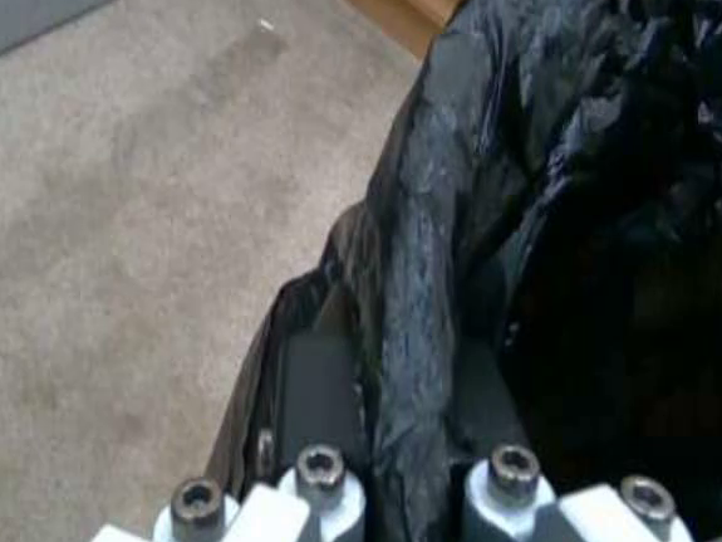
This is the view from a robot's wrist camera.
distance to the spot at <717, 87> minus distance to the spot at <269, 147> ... -54.2 centimeters
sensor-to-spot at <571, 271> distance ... 19.0 centimeters
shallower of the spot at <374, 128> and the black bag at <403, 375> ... The black bag at <403, 375>
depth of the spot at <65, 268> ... 50.4 centimeters
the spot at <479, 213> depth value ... 14.3 centimeters
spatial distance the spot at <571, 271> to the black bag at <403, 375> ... 10.3 centimeters
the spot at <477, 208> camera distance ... 14.0 centimeters
